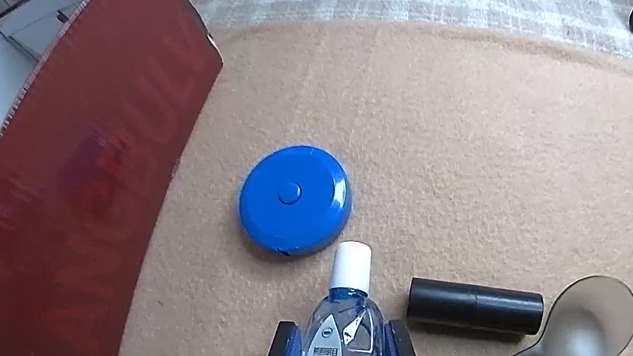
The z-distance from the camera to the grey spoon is 13 cm.
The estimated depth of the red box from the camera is 12 cm.
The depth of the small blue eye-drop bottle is 12 cm.
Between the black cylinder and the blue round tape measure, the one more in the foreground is the black cylinder.
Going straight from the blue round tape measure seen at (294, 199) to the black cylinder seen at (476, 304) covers 8 cm.
